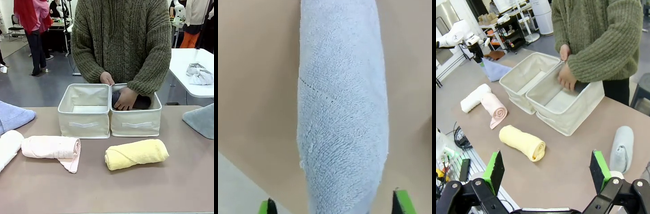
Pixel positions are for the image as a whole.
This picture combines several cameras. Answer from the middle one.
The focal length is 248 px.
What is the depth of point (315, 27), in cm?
17.2
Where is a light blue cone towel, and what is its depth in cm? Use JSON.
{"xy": [344, 104], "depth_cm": 14.0}
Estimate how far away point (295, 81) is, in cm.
26.8
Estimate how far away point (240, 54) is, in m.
0.257
